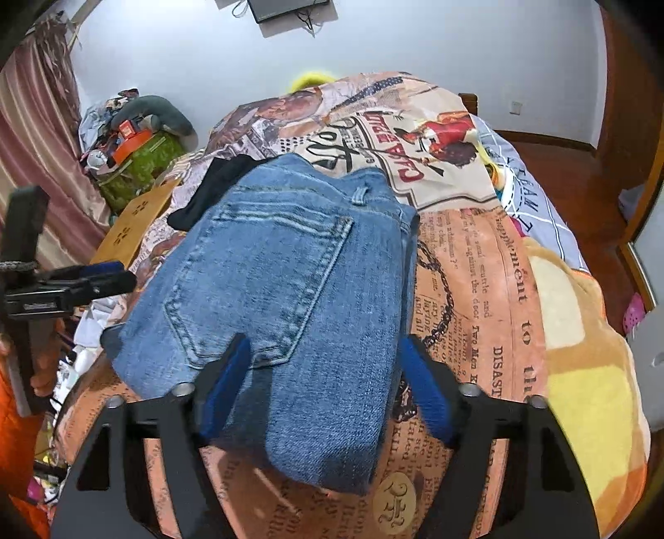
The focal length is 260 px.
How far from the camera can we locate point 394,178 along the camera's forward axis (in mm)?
337

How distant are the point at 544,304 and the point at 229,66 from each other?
1.720m

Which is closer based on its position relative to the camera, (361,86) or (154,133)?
(361,86)

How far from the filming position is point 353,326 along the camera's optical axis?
0.453ft

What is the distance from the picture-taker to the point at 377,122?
40.8cm

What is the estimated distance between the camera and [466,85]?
1.029 meters

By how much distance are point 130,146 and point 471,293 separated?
5.649ft

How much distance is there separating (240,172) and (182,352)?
553 mm

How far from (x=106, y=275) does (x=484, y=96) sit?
1.834m

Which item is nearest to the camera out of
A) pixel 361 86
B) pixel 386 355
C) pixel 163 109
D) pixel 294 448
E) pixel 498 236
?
pixel 294 448

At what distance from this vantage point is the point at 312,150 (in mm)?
376

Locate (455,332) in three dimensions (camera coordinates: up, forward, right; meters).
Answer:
(-0.051, 0.202, 0.116)

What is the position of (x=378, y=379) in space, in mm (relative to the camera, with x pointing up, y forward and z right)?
(-52, 118, 26)

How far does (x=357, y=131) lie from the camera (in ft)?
1.276

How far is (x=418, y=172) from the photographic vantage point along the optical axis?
333 millimetres

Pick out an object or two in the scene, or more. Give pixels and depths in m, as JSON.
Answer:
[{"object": "jeans", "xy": [286, 290], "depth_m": 0.154}, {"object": "wooden board", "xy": [137, 224], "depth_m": 0.650}, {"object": "bedspread", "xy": [469, 265], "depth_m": 0.249}]

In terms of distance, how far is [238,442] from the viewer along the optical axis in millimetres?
101

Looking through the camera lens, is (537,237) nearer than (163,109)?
Yes
